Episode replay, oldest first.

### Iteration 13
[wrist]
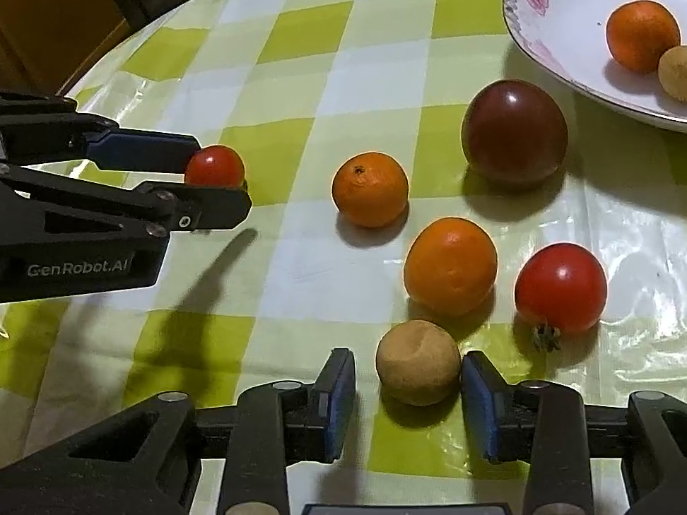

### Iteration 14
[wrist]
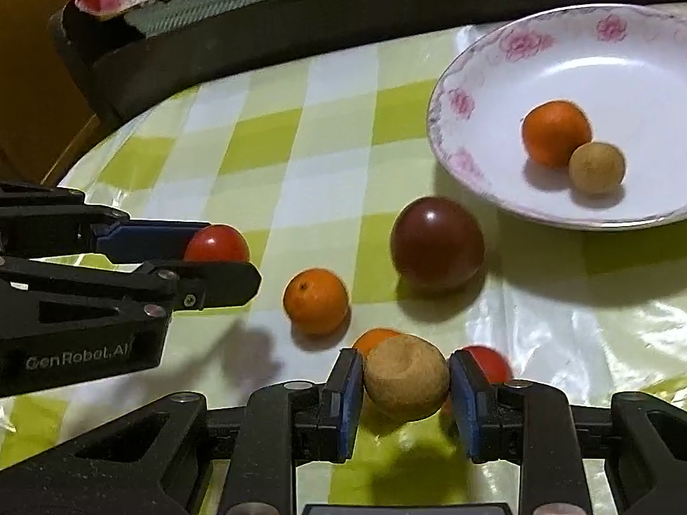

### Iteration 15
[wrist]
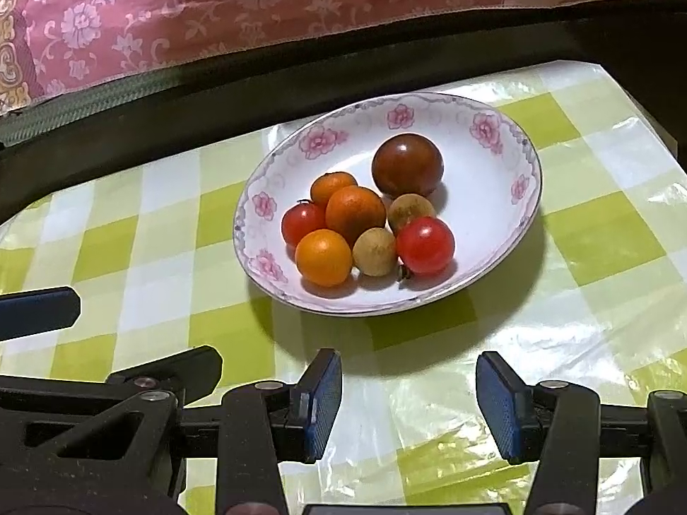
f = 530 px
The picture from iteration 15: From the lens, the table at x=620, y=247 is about 28.1 cm away.
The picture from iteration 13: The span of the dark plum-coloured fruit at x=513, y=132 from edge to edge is 4.2 cm.
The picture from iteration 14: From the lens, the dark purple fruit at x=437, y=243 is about 22.3 cm away.
